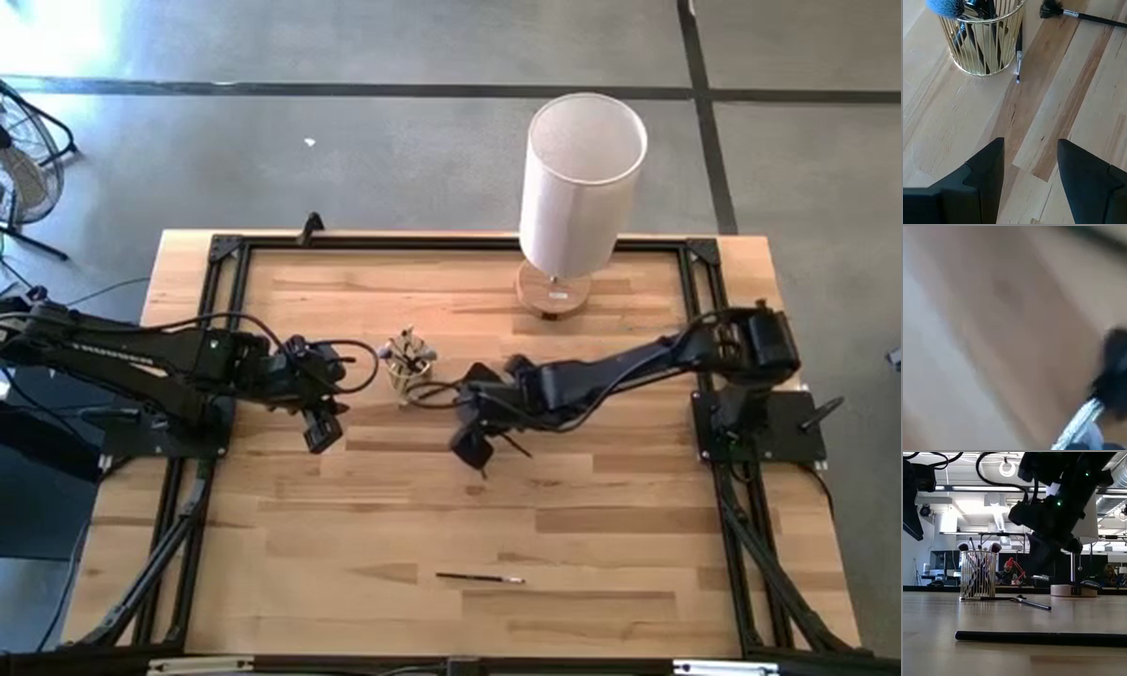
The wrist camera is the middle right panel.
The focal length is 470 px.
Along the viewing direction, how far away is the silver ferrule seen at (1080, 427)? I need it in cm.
15.0 cm

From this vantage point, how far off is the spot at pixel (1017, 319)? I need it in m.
0.167 m

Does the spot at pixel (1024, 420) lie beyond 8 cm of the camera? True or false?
True

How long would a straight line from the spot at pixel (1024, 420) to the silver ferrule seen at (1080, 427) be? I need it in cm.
1.9 cm

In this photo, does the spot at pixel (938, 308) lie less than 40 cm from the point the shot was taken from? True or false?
True

